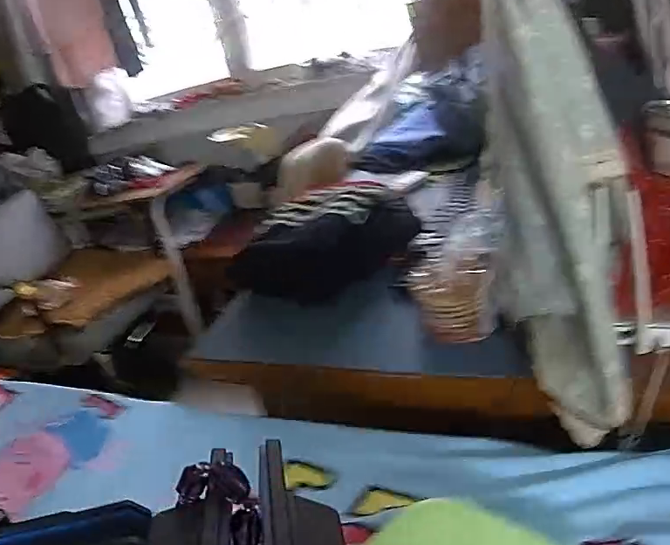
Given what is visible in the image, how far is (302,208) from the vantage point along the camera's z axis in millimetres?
736

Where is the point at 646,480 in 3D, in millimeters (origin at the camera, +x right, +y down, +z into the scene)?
(277, 165, 380)

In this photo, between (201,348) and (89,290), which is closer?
(201,348)

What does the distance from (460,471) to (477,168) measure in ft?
2.170

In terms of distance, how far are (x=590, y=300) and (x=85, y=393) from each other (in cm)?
59.7

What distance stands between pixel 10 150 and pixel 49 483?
85.80 inches

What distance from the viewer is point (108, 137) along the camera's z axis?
210.7 centimetres

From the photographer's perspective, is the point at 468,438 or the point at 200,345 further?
the point at 200,345

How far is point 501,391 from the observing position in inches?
18.75

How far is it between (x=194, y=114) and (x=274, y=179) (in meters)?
0.801

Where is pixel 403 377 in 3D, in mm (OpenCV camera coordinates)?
(68, 100, 511)

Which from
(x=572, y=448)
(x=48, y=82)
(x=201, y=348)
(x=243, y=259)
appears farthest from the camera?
(x=48, y=82)

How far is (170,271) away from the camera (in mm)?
1752

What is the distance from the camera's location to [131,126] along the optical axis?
2.070m

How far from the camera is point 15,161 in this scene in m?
1.957

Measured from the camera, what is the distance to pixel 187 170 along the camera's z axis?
75.66 inches

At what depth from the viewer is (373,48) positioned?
5.814 ft

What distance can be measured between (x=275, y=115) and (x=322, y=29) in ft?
1.228

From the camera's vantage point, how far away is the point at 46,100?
6.592ft

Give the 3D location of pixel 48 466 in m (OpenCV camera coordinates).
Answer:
(-0.321, 0.217, 0.514)

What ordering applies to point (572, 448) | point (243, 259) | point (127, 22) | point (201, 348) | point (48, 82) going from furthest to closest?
point (48, 82), point (127, 22), point (243, 259), point (201, 348), point (572, 448)

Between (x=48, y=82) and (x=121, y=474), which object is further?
(x=48, y=82)

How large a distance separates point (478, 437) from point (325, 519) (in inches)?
17.37
